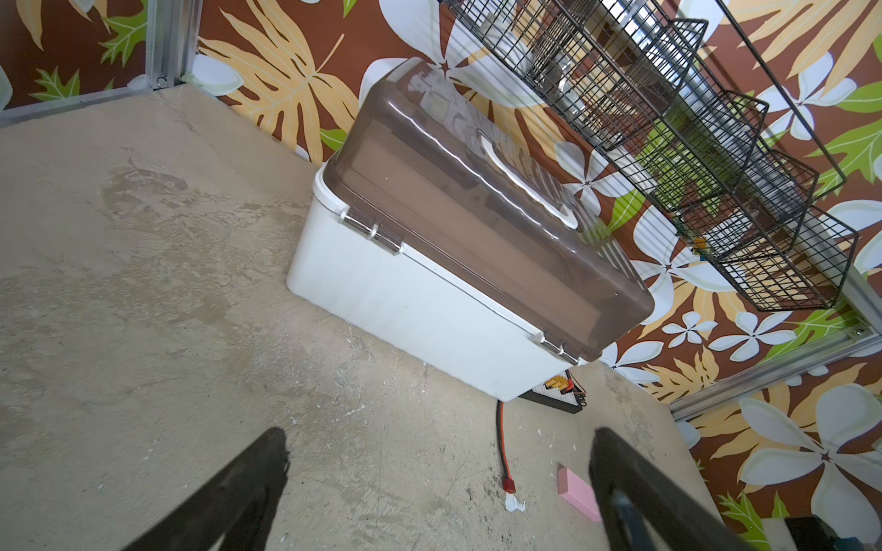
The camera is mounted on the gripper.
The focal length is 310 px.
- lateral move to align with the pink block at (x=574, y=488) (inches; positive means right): 6.7
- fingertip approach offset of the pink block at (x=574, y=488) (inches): 6.5
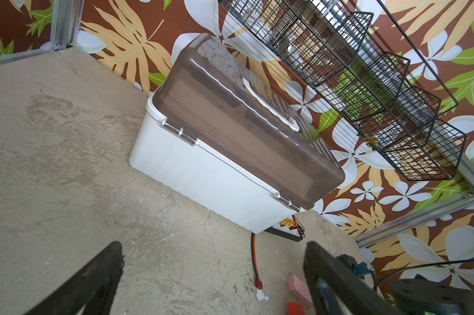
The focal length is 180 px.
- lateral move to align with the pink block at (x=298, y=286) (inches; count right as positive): 6.9
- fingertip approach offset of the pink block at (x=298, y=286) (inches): 6.1
